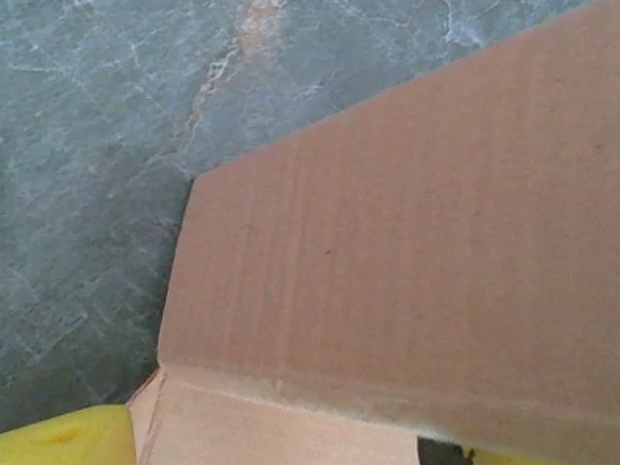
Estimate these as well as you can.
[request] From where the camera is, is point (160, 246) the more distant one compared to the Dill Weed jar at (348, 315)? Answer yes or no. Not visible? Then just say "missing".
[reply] missing
[request] From where this photo was taken, how far away is the card panel at (448, 266)? Give it in millimeters. Not visible? Then just say "missing".
[reply] 59 millimetres
